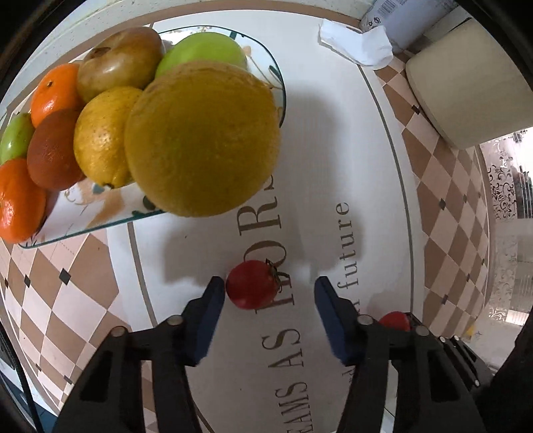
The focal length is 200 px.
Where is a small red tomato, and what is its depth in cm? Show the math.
Location: (252, 288)
Edges: (233, 268), (274, 299)
Apparent span = sqrt((274 - 233)^2 + (299 - 268)^2) = 51 px
Actual span: about 3.0 cm
Distance from the camera = focal length * actual span / apparent span = 200 * 3.0 / 51 = 11.8 cm
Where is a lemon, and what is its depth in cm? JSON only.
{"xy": [103, 137], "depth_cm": 6.1}
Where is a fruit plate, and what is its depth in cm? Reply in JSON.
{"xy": [100, 216], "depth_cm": 9.1}
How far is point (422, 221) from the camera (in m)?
0.164
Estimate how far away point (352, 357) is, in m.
0.062
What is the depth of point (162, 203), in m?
0.063
